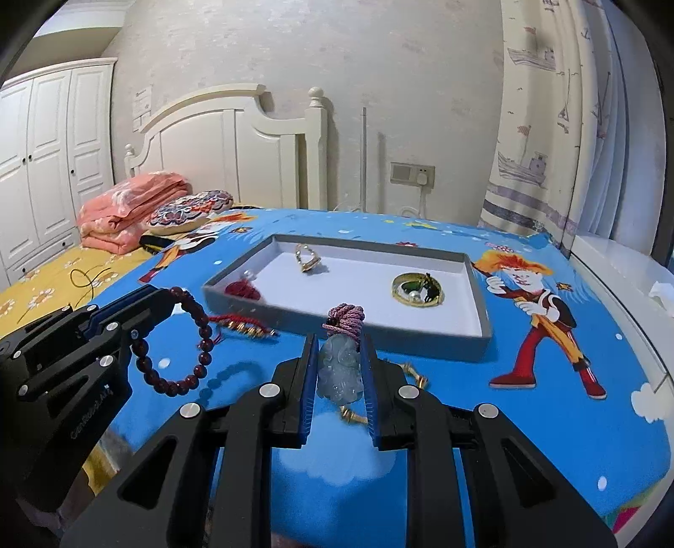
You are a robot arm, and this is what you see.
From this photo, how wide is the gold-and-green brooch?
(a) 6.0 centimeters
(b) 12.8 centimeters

a

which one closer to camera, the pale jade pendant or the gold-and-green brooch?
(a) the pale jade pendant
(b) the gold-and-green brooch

a

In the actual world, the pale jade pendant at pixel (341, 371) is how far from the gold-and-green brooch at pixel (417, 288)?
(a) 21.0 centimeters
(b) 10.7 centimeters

a

